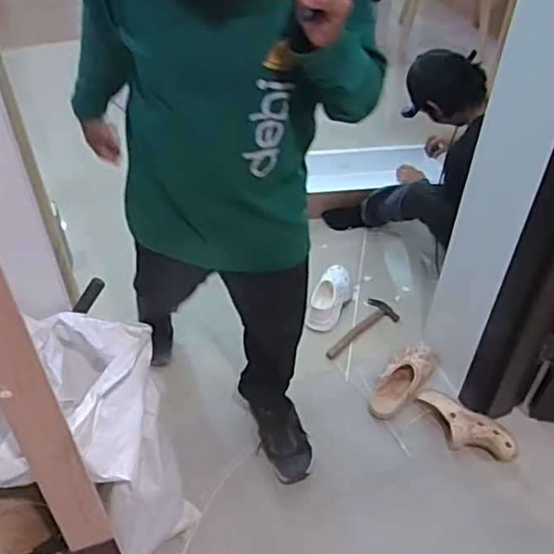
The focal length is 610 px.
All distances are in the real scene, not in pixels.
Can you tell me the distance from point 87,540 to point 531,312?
3.357ft

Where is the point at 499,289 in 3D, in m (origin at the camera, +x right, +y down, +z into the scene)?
(0.512, 0.030, 1.412)

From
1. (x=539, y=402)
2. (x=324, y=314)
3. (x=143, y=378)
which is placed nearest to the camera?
(x=143, y=378)

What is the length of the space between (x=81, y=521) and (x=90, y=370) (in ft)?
1.033

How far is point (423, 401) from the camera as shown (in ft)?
5.386

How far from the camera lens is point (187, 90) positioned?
37.55 inches

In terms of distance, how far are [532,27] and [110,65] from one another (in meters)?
0.765

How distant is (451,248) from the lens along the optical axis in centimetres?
157.1

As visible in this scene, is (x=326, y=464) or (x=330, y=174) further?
(x=330, y=174)

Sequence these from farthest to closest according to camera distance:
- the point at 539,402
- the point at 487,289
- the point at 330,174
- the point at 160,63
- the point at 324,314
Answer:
1. the point at 330,174
2. the point at 324,314
3. the point at 539,402
4. the point at 487,289
5. the point at 160,63

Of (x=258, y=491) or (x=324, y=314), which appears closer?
(x=258, y=491)

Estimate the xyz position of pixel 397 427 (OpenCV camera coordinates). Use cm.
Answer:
(32.3, 40.4, 165.2)

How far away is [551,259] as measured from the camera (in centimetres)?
123.9

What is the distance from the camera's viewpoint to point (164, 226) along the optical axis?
117.2 cm

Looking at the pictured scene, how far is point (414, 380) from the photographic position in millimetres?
1664

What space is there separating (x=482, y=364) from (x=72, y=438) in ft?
3.294

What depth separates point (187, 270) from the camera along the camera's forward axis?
5.863 feet

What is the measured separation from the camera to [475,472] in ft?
5.043

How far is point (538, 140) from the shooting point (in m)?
1.184

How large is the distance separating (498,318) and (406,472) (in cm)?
46.8

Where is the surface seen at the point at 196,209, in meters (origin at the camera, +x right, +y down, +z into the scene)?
(-0.146, -0.123, 1.114)

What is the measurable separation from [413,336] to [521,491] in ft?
1.885

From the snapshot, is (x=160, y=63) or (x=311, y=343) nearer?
(x=160, y=63)
